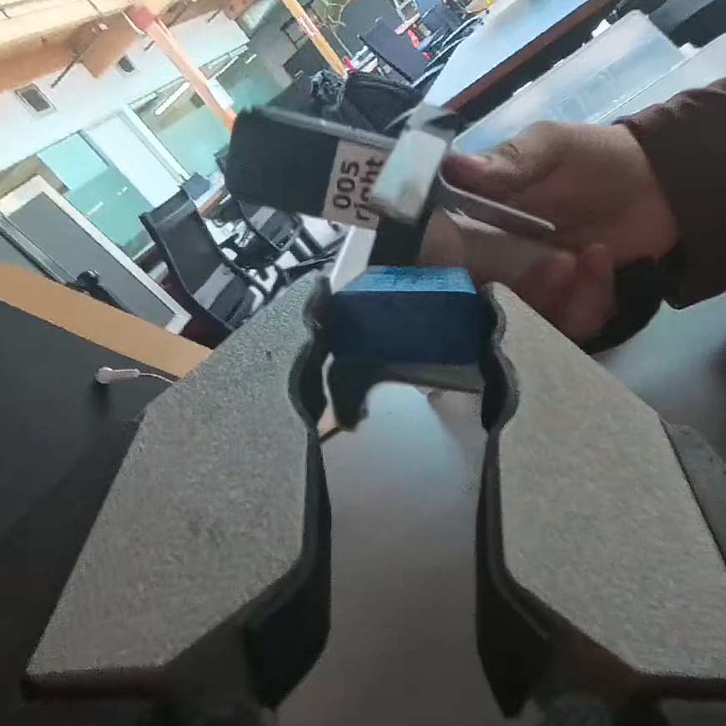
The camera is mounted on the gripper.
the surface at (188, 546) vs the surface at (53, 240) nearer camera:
the surface at (188, 546)
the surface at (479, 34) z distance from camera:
245.1 centimeters
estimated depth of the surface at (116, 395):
41.5 centimeters
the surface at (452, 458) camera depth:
40.2 centimeters
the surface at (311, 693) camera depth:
33.0 centimeters
